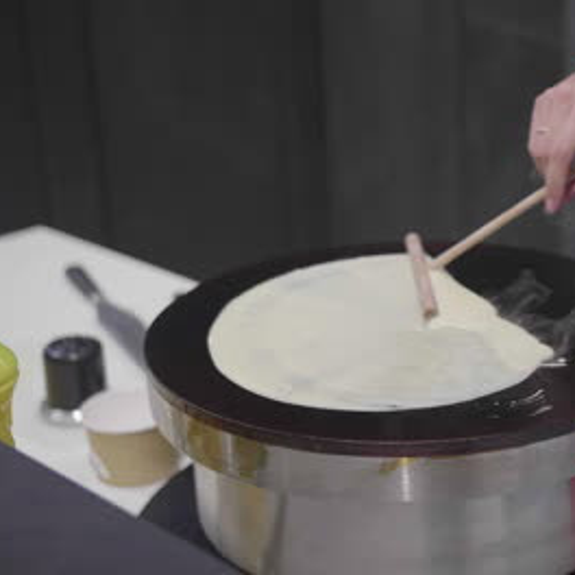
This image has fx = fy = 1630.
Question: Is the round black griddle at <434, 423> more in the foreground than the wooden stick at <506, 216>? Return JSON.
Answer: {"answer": true}

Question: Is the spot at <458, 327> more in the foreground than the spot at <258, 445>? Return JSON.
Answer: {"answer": false}

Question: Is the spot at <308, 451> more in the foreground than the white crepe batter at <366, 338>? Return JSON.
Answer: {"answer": true}

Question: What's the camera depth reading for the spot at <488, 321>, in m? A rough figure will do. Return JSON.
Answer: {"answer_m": 1.3}

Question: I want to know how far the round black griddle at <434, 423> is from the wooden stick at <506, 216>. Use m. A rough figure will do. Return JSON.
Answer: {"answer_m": 0.3}

